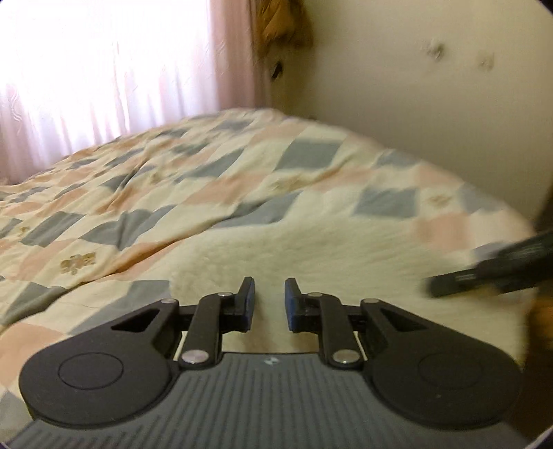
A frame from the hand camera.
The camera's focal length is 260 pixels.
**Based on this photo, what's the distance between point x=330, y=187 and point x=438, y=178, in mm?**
307

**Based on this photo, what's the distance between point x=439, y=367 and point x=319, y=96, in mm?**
2179

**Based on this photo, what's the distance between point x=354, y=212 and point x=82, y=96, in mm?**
1796

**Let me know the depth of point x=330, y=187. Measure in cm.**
54.4

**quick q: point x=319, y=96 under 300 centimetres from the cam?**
Yes.

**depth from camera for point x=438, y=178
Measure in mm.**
558

